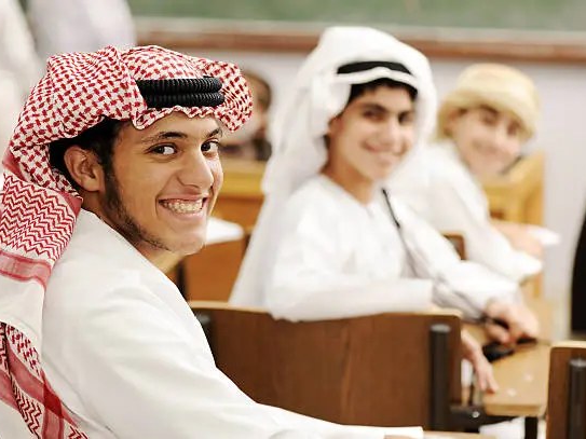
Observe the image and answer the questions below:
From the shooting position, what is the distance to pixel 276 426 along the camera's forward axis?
6.85 ft

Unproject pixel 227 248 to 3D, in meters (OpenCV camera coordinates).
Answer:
(-0.22, 0.10, 5.33)

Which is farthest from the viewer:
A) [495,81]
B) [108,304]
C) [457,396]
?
[495,81]

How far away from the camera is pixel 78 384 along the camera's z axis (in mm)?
1999

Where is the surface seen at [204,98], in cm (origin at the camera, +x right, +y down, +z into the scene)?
(-12, -17, 219)

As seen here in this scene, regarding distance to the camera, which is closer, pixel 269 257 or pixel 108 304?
pixel 108 304

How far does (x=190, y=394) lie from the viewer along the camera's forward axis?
1997 mm

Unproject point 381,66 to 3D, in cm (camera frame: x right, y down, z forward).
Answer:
(21, -37, 381)

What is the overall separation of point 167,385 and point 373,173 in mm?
1917

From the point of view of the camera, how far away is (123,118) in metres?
2.11

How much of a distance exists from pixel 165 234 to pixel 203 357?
0.24 meters

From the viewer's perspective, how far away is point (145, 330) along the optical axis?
1.99 m

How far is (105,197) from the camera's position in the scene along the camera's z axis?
2226mm

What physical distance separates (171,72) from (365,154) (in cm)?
170

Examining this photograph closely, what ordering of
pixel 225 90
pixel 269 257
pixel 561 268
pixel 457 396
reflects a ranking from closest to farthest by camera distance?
pixel 225 90 < pixel 457 396 < pixel 269 257 < pixel 561 268

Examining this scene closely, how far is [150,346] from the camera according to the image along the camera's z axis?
1974mm

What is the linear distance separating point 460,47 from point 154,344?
636cm

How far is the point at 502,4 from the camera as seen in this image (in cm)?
819

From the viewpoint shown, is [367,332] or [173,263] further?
[173,263]

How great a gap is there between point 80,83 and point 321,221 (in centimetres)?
164

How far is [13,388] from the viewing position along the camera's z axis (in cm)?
212

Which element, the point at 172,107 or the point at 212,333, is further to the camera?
the point at 212,333

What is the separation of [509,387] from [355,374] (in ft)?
1.19
